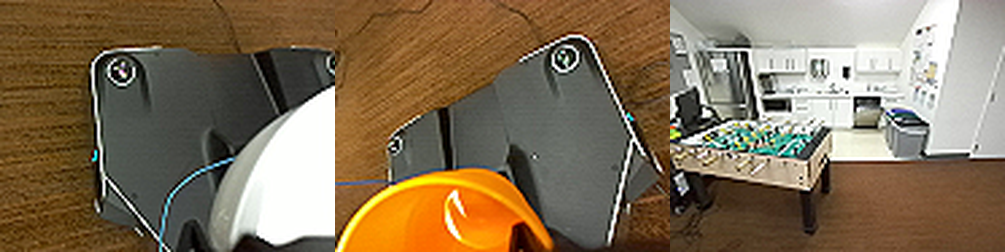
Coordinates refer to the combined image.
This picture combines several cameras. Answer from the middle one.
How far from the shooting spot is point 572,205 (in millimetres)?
439

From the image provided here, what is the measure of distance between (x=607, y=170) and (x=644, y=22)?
1.486 ft

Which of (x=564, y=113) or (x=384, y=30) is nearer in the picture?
(x=564, y=113)

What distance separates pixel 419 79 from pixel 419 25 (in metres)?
0.225

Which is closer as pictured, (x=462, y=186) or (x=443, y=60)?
(x=462, y=186)

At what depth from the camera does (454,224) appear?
15.9 centimetres

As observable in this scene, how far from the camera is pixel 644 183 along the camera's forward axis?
0.448 metres

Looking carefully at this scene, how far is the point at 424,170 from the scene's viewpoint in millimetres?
656

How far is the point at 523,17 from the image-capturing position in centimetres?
79.6

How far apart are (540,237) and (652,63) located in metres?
0.678

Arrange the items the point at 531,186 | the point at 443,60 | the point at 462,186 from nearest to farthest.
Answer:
the point at 462,186 → the point at 531,186 → the point at 443,60

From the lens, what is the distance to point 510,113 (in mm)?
544

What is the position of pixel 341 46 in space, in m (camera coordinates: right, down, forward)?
(-0.828, -0.408, 1.221)

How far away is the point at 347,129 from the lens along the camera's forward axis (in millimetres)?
1179

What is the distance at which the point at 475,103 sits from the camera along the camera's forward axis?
67.3cm

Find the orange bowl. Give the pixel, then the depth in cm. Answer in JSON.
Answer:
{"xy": [446, 215], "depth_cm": 15.8}

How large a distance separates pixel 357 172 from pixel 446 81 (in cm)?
64.6

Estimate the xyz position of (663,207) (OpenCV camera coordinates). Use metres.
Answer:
(0.414, 0.211, 0.636)
